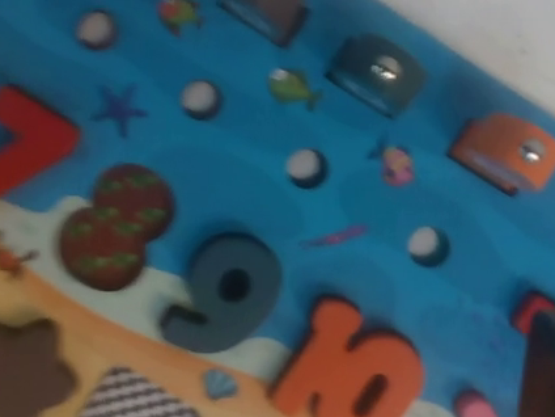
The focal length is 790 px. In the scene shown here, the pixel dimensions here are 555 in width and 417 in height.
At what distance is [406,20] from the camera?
0.246 m

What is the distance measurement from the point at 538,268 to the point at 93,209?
0.458ft

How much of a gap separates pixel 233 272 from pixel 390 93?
0.074m

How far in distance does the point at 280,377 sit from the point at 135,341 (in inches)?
1.84

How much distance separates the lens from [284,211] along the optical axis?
0.806ft

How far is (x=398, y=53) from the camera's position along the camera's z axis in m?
0.210

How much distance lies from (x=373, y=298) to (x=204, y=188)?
63 millimetres

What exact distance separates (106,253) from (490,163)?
0.118 m

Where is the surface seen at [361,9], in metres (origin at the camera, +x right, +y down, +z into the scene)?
(0.026, -0.061, 0.245)

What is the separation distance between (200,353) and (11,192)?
7.7cm

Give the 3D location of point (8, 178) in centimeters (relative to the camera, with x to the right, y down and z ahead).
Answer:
(-8.2, -0.9, 24.3)

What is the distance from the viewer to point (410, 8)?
0.814 ft

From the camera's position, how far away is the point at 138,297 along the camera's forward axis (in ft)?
0.807

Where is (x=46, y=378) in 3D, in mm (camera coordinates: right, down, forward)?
(-72, 53, 247)

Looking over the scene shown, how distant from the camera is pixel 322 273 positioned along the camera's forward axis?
0.246 metres

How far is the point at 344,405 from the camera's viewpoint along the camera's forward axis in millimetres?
244

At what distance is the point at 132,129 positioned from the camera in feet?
0.802

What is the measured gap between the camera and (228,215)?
0.805 feet
